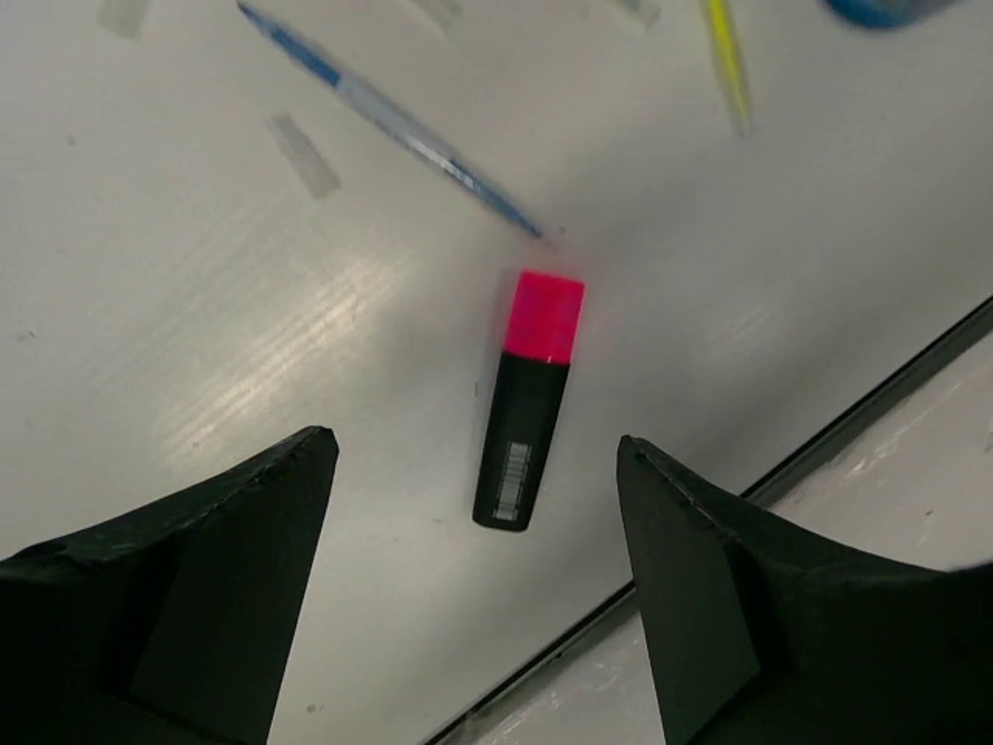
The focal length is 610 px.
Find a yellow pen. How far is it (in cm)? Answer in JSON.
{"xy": [733, 78], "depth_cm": 23.7}
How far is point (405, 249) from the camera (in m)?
0.24
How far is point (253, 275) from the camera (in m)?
0.24
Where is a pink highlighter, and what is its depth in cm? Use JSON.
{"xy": [536, 357], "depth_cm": 23.4}
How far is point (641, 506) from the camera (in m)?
0.12
